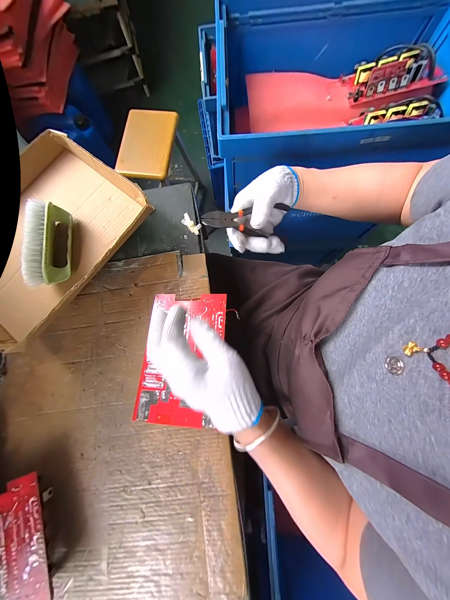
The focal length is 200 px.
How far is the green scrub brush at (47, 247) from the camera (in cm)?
30.3
